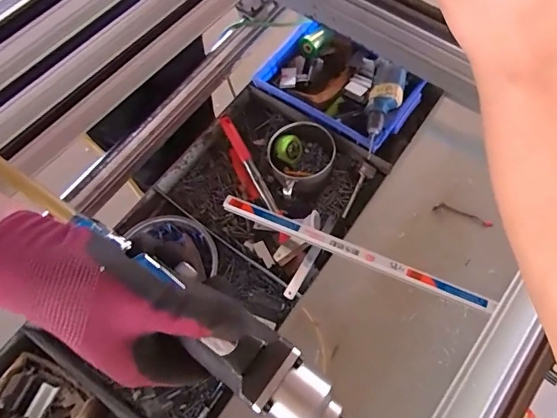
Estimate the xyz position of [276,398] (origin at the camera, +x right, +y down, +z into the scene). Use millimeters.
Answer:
(0, 122, 274)

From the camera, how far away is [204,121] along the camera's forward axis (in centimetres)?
109.8

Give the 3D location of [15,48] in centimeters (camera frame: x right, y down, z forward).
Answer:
(-31.8, -19.9, 55.1)

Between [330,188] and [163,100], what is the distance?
0.401 metres

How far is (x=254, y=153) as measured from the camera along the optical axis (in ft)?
3.265

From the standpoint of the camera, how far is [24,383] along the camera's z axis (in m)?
0.807

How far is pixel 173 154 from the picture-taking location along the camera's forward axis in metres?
1.033

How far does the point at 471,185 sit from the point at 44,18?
1.322 m

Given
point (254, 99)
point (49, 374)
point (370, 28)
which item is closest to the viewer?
point (370, 28)

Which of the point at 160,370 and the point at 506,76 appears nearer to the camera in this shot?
the point at 506,76

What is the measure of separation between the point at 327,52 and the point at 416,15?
37.2cm

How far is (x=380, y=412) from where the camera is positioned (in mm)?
1226

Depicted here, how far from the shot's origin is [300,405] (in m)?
0.274

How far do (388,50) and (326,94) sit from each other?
250 mm

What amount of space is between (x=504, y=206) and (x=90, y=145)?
2.906 ft

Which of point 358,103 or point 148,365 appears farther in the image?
point 358,103

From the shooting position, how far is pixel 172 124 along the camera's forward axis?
88.2 cm

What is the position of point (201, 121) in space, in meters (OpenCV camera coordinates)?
(-0.190, -0.229, 1.095)

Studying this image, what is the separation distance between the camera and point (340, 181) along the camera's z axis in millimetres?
944

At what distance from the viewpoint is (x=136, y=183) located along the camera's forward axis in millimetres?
990

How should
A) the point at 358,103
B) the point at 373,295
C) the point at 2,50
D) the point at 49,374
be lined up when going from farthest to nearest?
1. the point at 373,295
2. the point at 358,103
3. the point at 49,374
4. the point at 2,50

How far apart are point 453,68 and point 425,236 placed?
2.906ft

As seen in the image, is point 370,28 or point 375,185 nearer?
point 370,28
